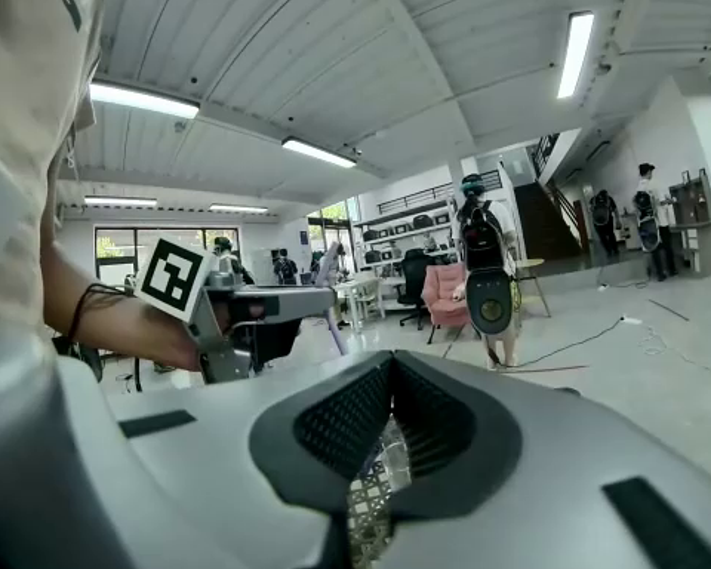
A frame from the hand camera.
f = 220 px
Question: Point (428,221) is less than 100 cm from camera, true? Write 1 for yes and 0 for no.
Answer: 0

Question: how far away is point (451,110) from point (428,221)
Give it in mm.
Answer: 1737 mm

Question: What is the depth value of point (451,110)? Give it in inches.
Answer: 84.3 in

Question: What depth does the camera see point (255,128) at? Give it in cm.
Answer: 207.7 cm

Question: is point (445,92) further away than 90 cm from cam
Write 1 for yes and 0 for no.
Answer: 1

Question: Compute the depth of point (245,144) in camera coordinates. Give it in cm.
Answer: 255.8 cm

